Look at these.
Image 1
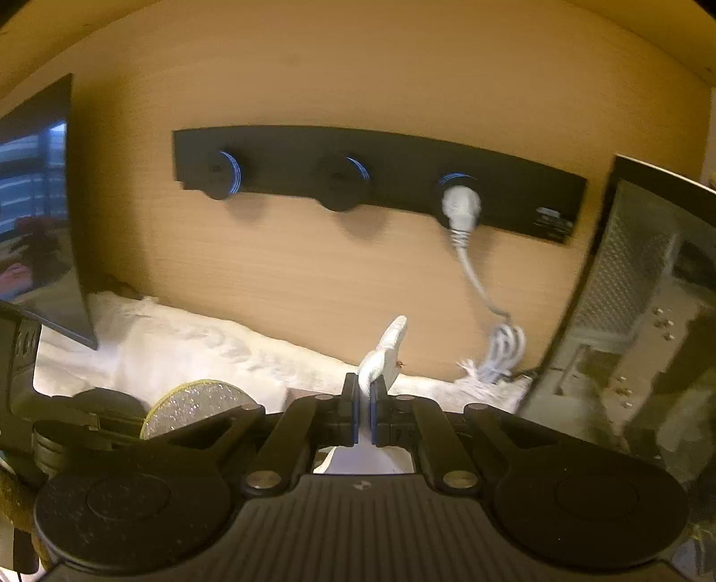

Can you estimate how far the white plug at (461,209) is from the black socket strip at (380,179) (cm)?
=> approx. 9.2 centimeters
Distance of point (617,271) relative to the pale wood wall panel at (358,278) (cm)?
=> approx. 31.0 centimeters
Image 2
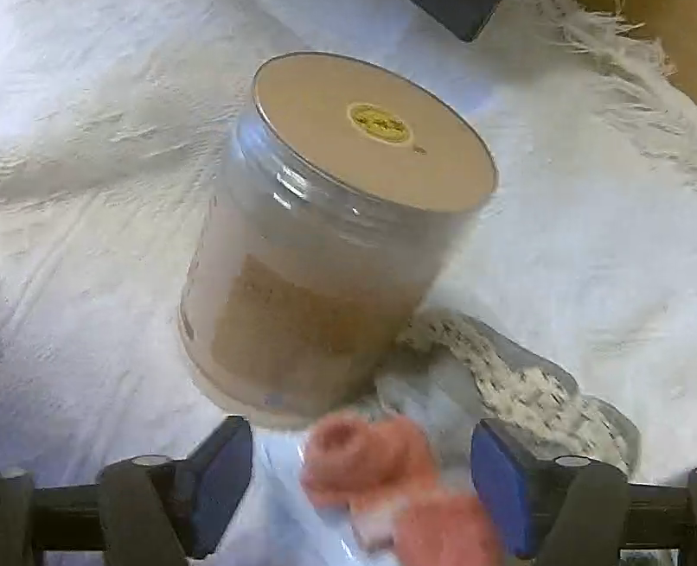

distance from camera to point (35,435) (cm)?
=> approx. 17.1 centimeters
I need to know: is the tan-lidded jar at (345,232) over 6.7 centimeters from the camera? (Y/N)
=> Y
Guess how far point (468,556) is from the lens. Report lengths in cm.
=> approx. 16.6 centimeters
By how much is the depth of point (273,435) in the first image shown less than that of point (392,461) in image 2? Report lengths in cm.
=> 10.8 centimeters
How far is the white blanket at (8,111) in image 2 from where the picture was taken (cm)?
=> approx. 23.5 centimeters
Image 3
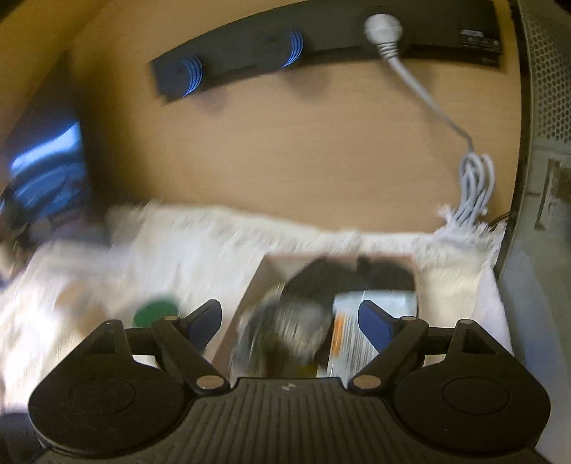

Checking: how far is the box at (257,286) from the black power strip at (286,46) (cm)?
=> approx. 29.4 centimeters
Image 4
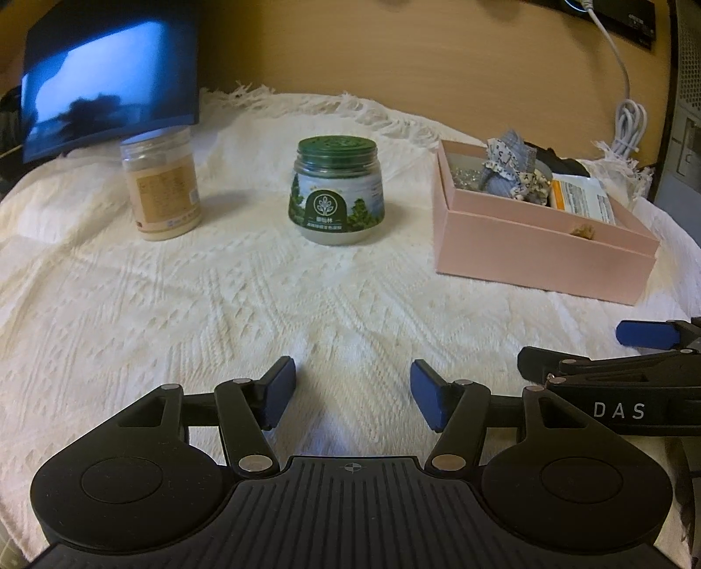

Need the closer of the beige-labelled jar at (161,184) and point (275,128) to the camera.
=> the beige-labelled jar at (161,184)
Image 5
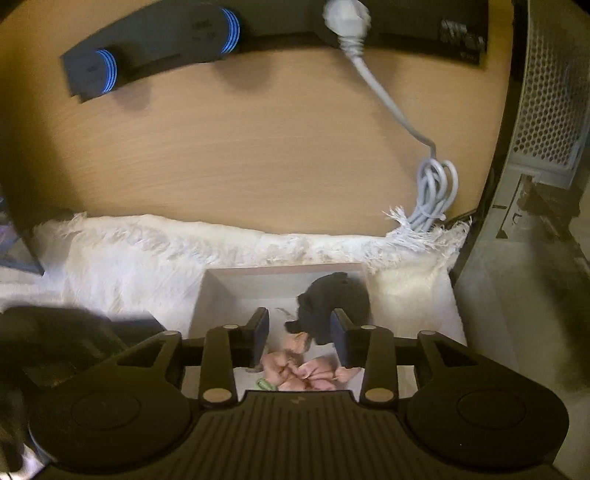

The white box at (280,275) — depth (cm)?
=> approx. 31.6 centimeters
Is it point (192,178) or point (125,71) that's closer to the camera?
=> point (125,71)
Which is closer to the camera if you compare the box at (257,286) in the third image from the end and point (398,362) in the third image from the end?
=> point (398,362) in the third image from the end
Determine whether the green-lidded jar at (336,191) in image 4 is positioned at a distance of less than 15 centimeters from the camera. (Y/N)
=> N
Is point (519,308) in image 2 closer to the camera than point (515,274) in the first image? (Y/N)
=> Y
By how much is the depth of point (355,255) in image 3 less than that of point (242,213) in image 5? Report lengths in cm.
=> 8.2 centimeters
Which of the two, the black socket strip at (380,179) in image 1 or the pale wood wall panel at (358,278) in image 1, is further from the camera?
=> the pale wood wall panel
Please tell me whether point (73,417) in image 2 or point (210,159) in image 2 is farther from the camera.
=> point (210,159) in image 2
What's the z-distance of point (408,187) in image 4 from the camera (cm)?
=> approx. 38.5 centimeters
